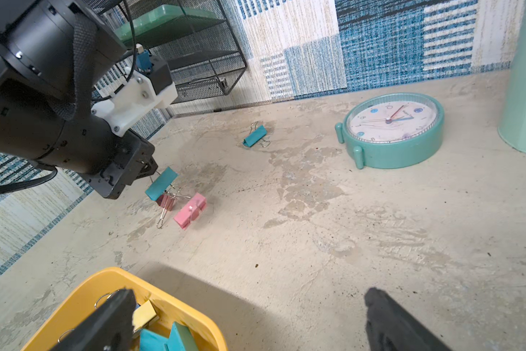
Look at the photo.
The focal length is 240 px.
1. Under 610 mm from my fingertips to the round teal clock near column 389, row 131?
Yes
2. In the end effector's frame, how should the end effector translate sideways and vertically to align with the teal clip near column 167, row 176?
Go 13.0 cm to the left and 9.6 cm down.
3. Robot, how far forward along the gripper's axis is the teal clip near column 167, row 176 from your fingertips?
Approx. 27.1 cm.
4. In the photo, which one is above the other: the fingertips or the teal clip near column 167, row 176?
In the photo, the teal clip near column 167, row 176 is above the fingertips.
